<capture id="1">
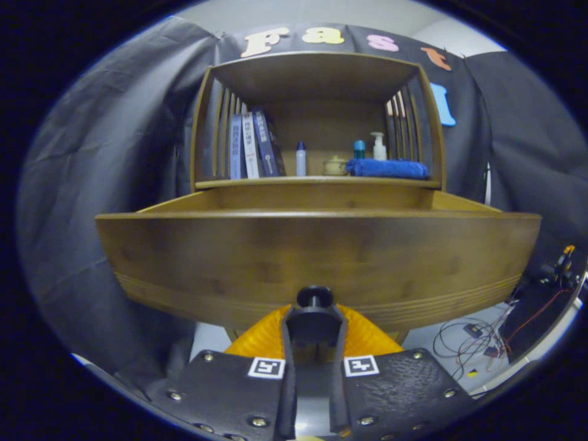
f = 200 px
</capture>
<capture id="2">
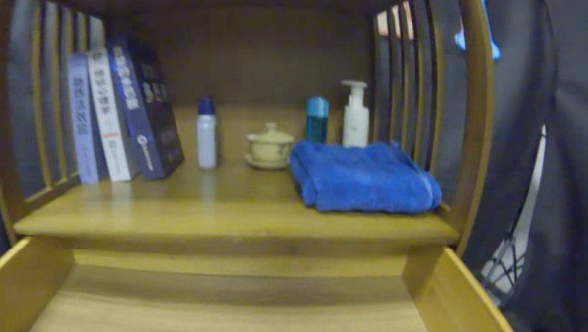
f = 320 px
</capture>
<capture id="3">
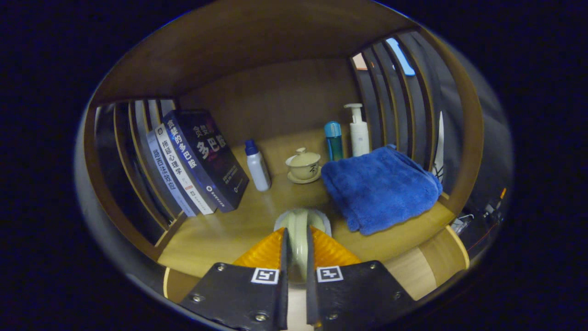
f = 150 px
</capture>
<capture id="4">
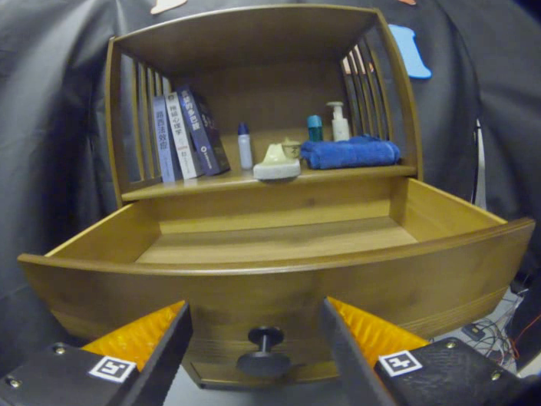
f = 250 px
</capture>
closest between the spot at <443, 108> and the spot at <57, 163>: the spot at <57, 163>
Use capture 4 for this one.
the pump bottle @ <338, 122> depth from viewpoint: 62 cm
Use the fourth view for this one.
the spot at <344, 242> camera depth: 41 cm
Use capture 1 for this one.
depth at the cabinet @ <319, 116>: 65 cm
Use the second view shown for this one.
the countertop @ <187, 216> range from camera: 34 cm
